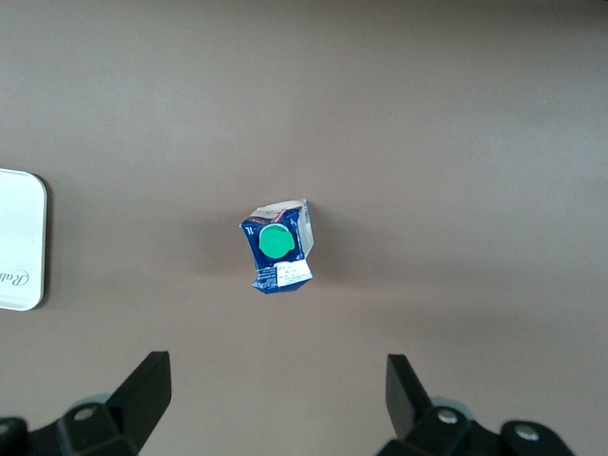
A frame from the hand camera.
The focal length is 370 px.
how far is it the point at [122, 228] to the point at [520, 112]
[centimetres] 61.9 cm
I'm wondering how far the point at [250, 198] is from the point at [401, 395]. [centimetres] 45.9 cm
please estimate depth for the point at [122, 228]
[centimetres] 56.8 cm
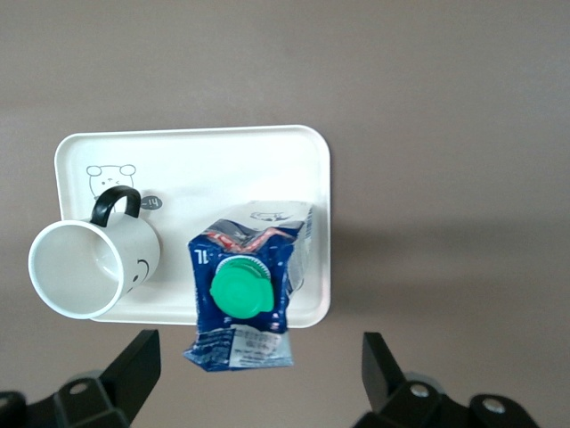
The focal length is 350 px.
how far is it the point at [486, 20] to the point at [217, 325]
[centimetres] 36.8 cm
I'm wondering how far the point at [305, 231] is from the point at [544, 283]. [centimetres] 27.5 cm
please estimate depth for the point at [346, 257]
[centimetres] 37.9 cm
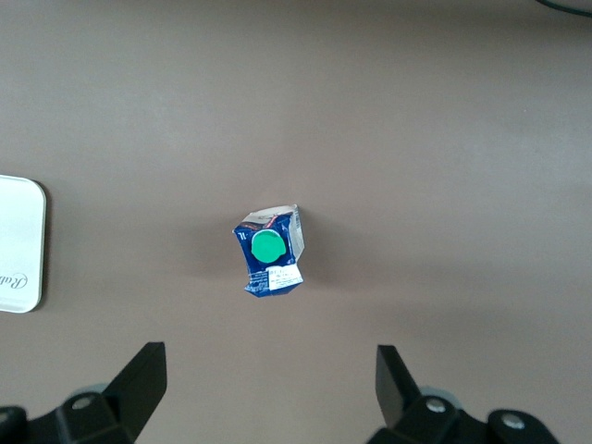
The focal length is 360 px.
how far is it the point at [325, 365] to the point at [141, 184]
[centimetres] 41.6 cm
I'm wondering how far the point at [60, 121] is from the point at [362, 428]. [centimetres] 69.7 cm
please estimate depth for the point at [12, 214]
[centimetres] 56.5 cm
